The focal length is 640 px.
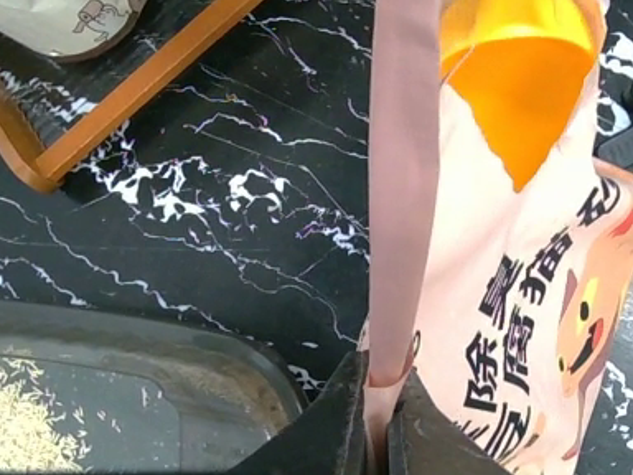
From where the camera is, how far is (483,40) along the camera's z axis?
0.615 ft

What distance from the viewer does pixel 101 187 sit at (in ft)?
1.577

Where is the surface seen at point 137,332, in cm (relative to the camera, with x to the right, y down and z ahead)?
(-9.6, 5.2, 35.8)

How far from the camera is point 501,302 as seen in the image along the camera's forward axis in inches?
7.15

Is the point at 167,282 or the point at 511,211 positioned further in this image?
the point at 167,282

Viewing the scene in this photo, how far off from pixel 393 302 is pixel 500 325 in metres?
0.097

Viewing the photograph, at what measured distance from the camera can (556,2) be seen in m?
0.187

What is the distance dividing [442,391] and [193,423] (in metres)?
0.212

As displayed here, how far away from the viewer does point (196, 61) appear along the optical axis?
47.2cm

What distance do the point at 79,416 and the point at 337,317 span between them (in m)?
0.189

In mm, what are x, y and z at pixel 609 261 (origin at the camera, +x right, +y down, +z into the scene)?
(116, 9, 245)

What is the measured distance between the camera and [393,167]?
8.4 centimetres

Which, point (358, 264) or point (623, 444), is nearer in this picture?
point (623, 444)

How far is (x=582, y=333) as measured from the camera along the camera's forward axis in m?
0.246

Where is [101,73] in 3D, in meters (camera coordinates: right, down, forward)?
(-0.150, -0.115, 0.480)

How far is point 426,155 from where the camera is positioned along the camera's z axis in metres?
0.081

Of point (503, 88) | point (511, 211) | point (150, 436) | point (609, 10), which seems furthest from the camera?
point (150, 436)

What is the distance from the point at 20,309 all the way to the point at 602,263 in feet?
1.055

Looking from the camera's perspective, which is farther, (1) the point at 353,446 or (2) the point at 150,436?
(2) the point at 150,436

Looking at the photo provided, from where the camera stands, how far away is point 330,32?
443mm

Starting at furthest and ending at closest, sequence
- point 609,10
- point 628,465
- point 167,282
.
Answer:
point 167,282 → point 609,10 → point 628,465

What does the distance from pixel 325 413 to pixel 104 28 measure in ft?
1.331

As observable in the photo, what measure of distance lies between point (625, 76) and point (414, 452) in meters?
0.362
